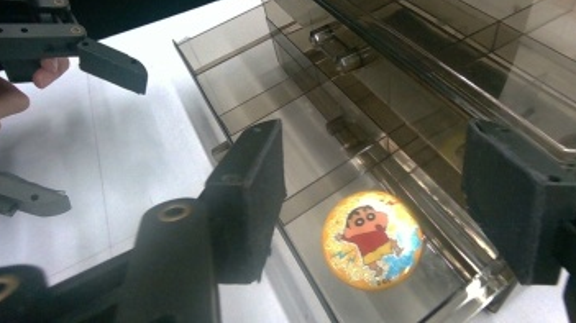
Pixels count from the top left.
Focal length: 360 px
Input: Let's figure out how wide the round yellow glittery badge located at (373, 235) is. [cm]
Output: 4.0 cm
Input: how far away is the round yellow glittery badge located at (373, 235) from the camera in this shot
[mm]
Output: 150 mm
